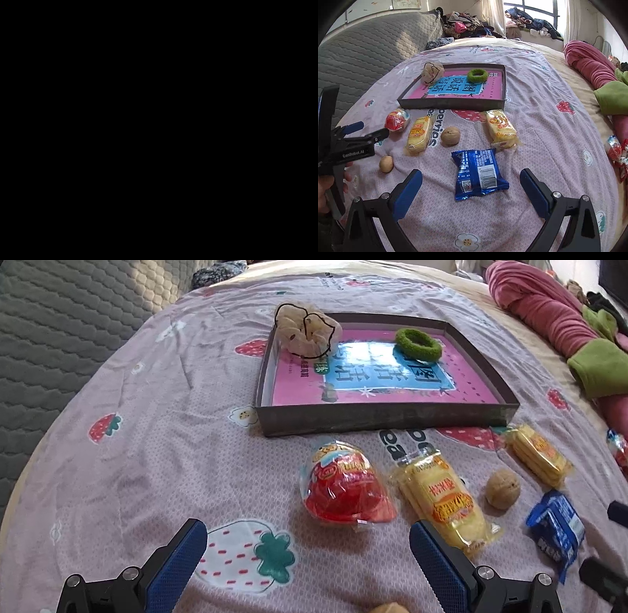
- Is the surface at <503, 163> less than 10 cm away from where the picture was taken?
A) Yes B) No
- B
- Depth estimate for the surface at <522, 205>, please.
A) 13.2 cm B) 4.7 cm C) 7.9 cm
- A
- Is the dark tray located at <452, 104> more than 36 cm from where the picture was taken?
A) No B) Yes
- A
